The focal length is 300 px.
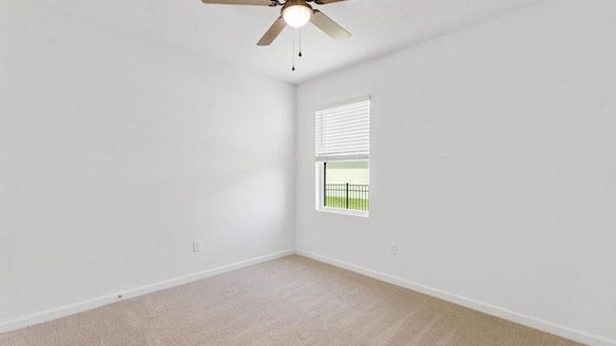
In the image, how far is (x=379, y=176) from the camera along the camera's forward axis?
3.47 m

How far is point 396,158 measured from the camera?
3.31m

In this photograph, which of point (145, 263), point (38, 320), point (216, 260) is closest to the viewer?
point (38, 320)

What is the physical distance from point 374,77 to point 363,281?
2.34 metres

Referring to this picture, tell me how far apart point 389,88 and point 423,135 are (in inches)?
26.9

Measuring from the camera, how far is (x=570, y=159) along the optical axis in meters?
2.26

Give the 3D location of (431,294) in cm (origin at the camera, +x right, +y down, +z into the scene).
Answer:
(123, 121, 299)

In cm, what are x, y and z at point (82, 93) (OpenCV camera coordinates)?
(-200, -71, 263)

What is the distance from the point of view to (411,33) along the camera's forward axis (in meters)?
2.90

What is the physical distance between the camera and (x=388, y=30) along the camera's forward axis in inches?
111

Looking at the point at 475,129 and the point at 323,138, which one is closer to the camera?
the point at 475,129

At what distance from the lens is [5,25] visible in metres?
2.28

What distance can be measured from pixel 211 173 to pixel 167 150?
57 cm

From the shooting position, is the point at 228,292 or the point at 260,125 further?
the point at 260,125

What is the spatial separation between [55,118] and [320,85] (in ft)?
9.56

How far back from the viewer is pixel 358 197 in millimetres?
3845

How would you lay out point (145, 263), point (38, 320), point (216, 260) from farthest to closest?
point (216, 260) > point (145, 263) > point (38, 320)

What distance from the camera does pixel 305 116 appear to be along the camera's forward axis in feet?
14.3

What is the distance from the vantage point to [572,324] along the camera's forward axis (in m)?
2.24

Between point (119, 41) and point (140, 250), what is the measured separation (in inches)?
80.4

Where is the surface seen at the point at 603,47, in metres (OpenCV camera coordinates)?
(2.09, -0.88, 2.14)

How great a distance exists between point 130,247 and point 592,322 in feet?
12.7

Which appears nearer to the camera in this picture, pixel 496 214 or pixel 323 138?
pixel 496 214
